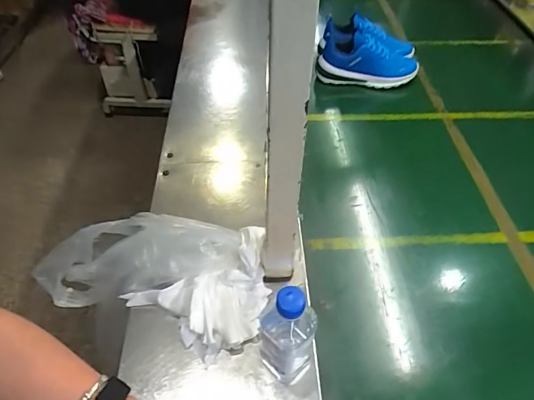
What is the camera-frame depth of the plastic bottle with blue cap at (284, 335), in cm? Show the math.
Edge pixels: (296, 286), (278, 379)
Real span parallel to the image plane ≈ 11.7 cm
Span in the image = √((296 - 278)² + (379 - 286)²) = 95 px
Focal length ≈ 410 px
Depth = focal length · real span / span in the image = 410 · 11.7 / 95 = 50.5 cm
